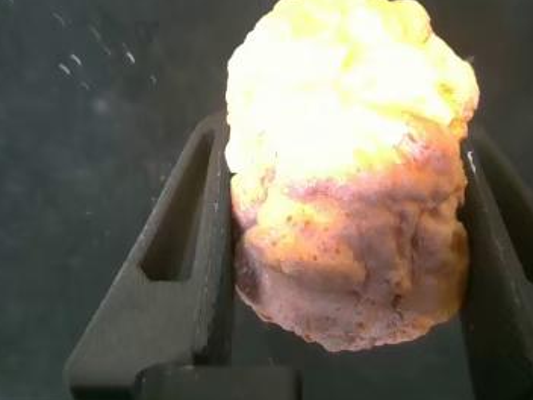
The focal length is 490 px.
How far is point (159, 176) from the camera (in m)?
0.16
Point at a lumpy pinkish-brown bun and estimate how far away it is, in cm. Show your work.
Location: (353, 91)
Edges: (229, 165), (462, 170)
Size in pixels = √((462 − 229)² + (170 − 165)²) = 233 px
True size ≈ 4.6 cm
Distance = focal length × true size / size in pixels = 490 × 4.6 / 233 = 9.7 cm
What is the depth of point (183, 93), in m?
0.15
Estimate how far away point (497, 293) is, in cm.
8.3
